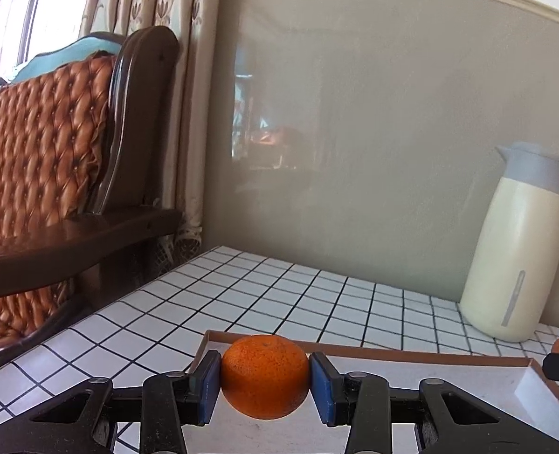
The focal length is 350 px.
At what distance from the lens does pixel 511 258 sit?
0.385 m

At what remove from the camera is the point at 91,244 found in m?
0.404

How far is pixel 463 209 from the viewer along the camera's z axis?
1.731 feet

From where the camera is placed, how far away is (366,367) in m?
0.273

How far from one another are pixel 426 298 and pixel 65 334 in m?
0.508

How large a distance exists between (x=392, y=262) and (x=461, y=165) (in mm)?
207

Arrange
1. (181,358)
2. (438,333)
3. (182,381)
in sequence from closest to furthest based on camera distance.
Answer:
(182,381) < (181,358) < (438,333)

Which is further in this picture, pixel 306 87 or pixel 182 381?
pixel 306 87

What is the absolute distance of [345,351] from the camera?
27.3 centimetres

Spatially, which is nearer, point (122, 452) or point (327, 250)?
point (122, 452)

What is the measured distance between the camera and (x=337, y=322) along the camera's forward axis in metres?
0.413

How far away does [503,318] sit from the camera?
0.392 metres

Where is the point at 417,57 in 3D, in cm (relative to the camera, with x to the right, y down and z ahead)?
(23.2, -29.3, 50.9)

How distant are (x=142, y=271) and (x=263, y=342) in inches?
19.52

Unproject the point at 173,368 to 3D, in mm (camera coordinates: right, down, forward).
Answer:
(-95, 125, 283)

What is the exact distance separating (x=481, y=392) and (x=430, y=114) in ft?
1.409

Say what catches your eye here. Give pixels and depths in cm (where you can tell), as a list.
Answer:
- tray [444,373]
- tabletop [248,294]: 45.8 cm

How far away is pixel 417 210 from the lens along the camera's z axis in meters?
0.555
